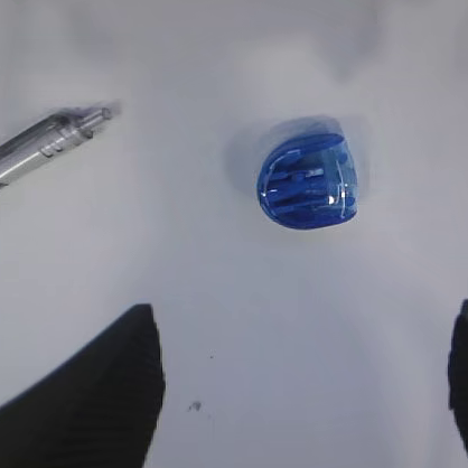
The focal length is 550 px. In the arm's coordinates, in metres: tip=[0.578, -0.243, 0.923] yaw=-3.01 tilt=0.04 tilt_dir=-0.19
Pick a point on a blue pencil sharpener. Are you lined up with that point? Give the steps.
Blue pencil sharpener: pixel (308, 185)
Where the gripper would land: (308, 158)
Gap right in the image ≈ 0.001 m
Gap up in the image ≈ -0.011 m
Image right, in the arm's axes = (cos(yaw), sin(yaw)) = (cos(-3.01), sin(-3.01)) = (-0.991, -0.131)
Image up, in the arm's axes = (-sin(yaw), cos(yaw)) = (0.131, -0.991)
Move = gap right × image right + gap up × image up = 0.001 × (-0.991, -0.131) + (-0.011) × (0.131, -0.991) = (-0.002, 0.011) m
Target = tip + move = (0.578, -0.243) + (-0.002, 0.011) = (0.576, -0.232) m
Length of the move = √((-0.002)² + 0.011²) = 0.011 m
Lined up (within 0.02 m)? 0.011 < 0.02, so yes
